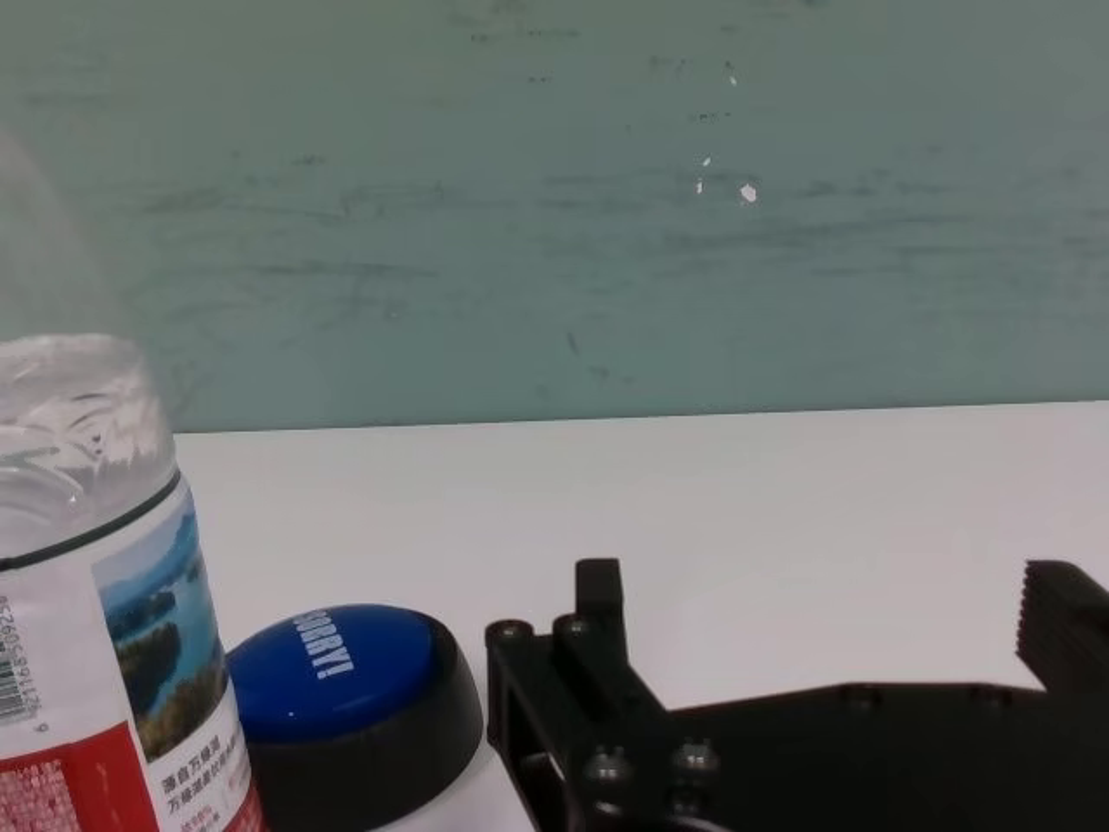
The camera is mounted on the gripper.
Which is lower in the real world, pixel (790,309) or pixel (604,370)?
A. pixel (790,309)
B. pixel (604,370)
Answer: B. pixel (604,370)
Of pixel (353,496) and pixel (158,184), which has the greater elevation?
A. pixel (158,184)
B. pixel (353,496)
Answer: A. pixel (158,184)
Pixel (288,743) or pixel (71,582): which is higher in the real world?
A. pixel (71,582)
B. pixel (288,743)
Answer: A. pixel (71,582)
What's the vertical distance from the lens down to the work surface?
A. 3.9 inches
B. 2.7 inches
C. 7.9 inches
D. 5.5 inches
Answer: C. 7.9 inches
